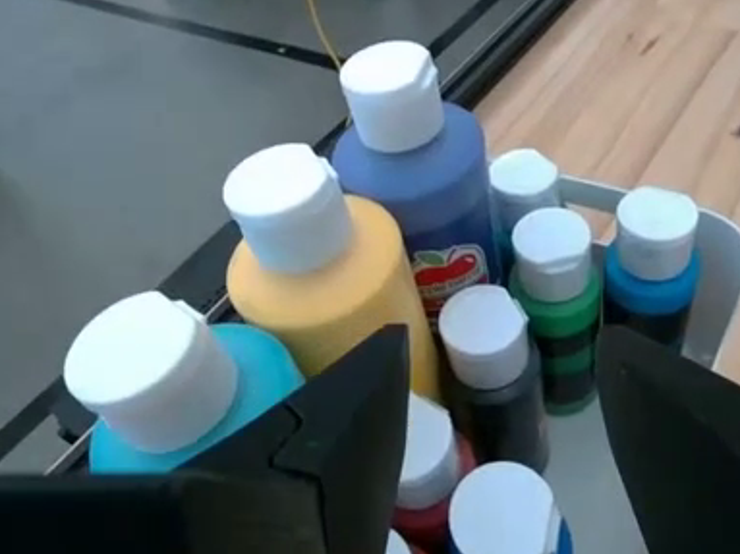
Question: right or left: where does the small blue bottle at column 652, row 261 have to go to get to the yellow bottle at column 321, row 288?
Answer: left

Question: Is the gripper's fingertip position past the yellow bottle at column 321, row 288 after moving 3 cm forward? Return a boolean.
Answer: false

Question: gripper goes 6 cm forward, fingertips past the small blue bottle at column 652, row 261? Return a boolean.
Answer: false

